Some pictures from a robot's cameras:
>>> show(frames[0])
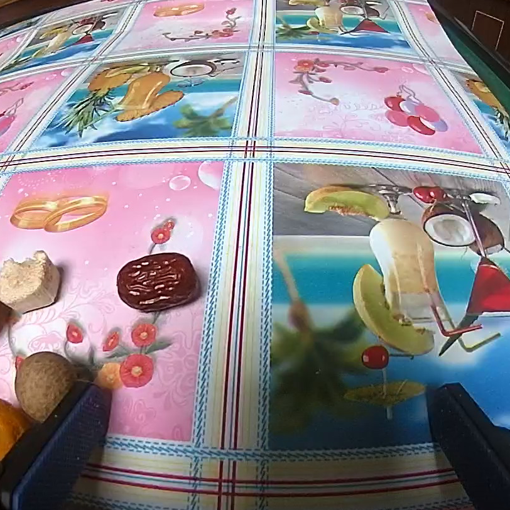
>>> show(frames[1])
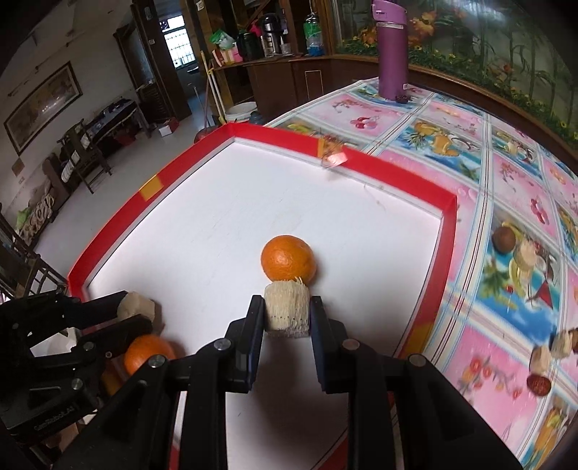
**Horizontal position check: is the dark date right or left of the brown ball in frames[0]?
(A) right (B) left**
A

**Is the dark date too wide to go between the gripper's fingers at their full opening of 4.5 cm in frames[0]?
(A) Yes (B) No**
B

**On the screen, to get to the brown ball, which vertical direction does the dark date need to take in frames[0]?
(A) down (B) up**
A

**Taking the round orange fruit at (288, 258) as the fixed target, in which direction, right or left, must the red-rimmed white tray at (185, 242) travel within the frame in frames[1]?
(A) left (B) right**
B

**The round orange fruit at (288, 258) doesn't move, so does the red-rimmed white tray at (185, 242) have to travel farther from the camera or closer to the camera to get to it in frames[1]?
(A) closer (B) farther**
A

